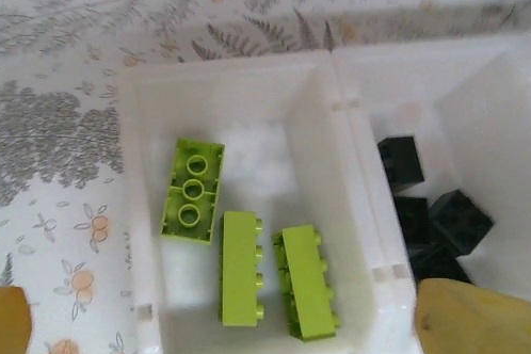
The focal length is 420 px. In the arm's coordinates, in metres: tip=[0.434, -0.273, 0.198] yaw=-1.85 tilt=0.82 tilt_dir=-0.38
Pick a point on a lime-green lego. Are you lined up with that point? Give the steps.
Lime-green lego: at (308, 295)
Going straight down, the gripper lands at: (191, 306)
Gap right in the picture ≈ 0.065 m
Gap up in the picture ≈ 0.005 m
Picture right, in the arm's axes = (cos(yaw), sin(yaw)) = (cos(-1.85), sin(-1.85)) = (-0.276, -0.961)
Picture up, in the arm's axes = (-sin(yaw), cos(yaw)) = (0.961, -0.276)
Move = gap right × picture right + gap up × picture up = 0.065 × (-0.276, -0.961) + 0.005 × (0.961, -0.276) = (-0.013, -0.064) m
Goal = tip + move = (0.434, -0.273) + (-0.013, -0.064) = (0.421, -0.337) m
Length of the move = √((-0.013)² + (-0.064)²) = 0.065 m
Lined up (within 0.02 m)? 0.065 ≥ 0.02, so no
